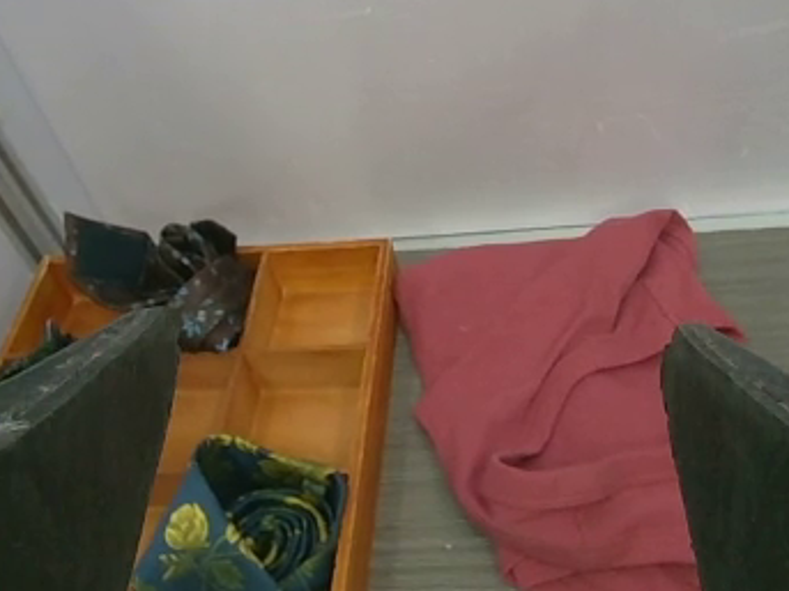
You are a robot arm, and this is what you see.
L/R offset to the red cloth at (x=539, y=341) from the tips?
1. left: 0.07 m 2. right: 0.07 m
2. right: 0.07 m
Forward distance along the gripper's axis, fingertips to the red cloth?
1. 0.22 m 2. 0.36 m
1. 0.22 m
